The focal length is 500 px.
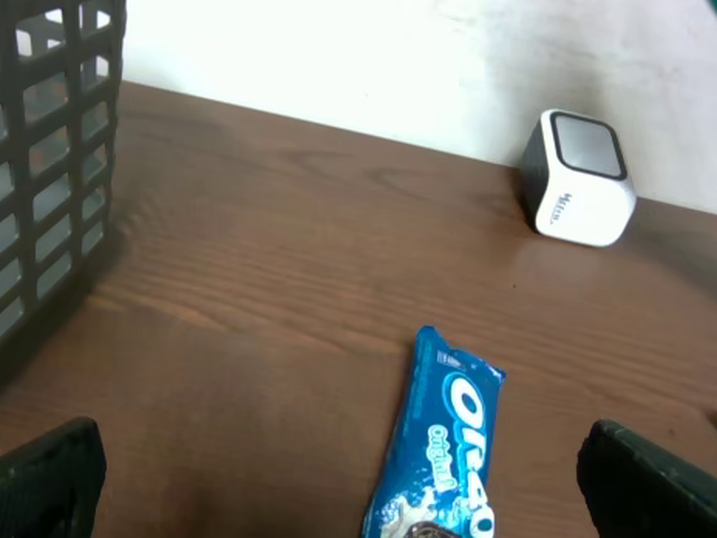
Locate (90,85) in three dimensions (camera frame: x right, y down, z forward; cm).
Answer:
(-11.8, -8.0, 21.5)

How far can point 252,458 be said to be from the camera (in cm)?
24.6

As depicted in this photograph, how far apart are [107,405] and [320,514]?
0.119 meters

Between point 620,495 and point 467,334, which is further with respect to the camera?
point 467,334

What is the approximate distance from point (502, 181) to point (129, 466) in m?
0.482

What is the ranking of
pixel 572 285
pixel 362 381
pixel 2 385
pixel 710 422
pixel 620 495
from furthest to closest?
pixel 572 285
pixel 710 422
pixel 362 381
pixel 2 385
pixel 620 495

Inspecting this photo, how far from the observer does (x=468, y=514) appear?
224 millimetres

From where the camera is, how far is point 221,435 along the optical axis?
0.251 metres

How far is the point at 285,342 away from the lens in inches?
12.23

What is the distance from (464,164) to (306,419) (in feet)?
1.333

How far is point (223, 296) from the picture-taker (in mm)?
330

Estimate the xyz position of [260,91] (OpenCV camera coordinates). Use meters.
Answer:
(-0.113, -0.203, 0.570)

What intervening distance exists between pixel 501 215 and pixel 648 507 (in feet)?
1.488

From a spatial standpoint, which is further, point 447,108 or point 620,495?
point 447,108

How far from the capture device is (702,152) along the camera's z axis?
0.600 m

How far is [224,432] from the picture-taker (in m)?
0.253

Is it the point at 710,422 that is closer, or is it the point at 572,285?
the point at 710,422

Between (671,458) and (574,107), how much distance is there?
573 mm

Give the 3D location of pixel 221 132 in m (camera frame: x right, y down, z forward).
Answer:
(-0.142, -0.142, 0.514)

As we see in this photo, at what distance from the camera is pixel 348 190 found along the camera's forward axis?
47.8cm

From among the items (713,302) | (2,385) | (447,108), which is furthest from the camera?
(447,108)

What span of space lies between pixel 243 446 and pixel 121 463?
57mm

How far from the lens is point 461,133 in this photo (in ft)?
1.950
